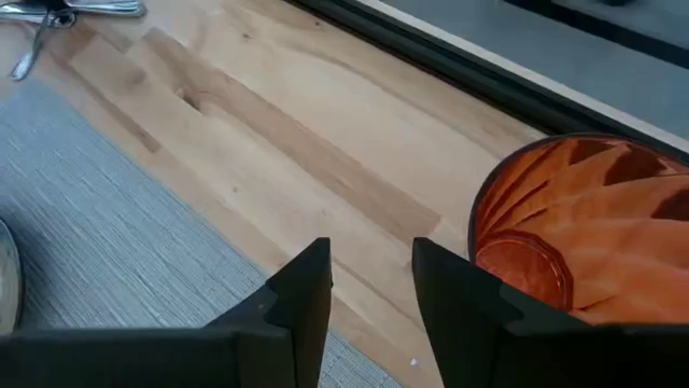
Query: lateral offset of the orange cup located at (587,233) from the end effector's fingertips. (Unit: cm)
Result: 12.1 cm right
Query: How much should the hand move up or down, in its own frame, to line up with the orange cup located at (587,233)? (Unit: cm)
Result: 2.9 cm down
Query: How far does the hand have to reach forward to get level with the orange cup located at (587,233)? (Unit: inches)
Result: 2.9 in
